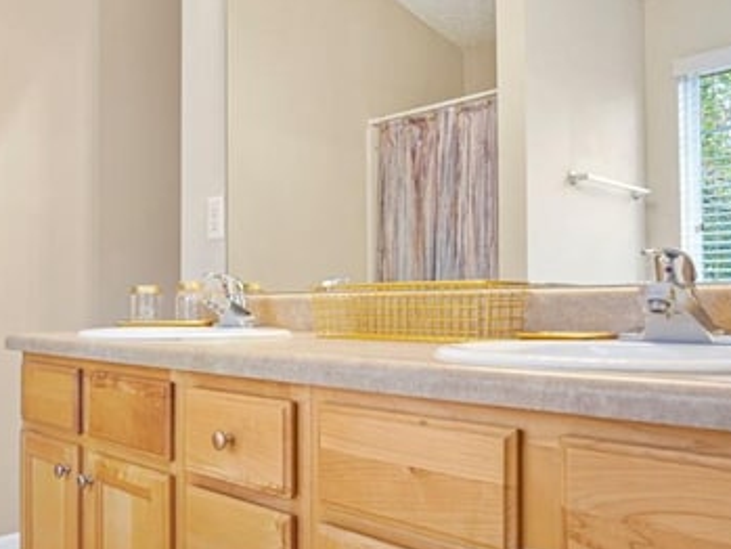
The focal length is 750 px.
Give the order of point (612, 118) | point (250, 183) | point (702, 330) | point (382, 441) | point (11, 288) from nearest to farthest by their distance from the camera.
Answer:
point (382, 441), point (702, 330), point (612, 118), point (250, 183), point (11, 288)

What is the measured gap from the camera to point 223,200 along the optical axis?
85.5 inches

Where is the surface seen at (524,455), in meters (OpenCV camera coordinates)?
(0.16, 0.19, 0.80)

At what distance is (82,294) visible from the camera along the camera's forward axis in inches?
110

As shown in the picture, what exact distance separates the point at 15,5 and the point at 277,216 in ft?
4.73

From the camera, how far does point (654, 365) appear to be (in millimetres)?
781

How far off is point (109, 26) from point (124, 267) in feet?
3.17

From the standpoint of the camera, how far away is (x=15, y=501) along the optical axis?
257 centimetres

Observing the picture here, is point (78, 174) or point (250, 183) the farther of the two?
point (78, 174)

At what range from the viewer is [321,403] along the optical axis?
3.32 ft

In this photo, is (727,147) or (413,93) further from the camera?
(413,93)

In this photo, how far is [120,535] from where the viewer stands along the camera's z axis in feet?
4.39

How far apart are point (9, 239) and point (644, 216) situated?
2154 millimetres

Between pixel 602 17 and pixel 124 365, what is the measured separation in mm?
1065

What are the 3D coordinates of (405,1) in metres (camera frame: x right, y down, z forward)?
(0.08, -0.62, 1.77)

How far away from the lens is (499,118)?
1570mm

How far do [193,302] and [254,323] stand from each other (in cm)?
23

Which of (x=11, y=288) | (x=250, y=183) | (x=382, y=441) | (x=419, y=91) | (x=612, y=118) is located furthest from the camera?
(x=11, y=288)

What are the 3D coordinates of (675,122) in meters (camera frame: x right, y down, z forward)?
(0.50, -0.25, 1.32)

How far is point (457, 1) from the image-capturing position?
1660 millimetres

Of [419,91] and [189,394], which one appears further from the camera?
[419,91]

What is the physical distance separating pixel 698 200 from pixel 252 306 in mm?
1140

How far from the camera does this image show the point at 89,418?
145 centimetres
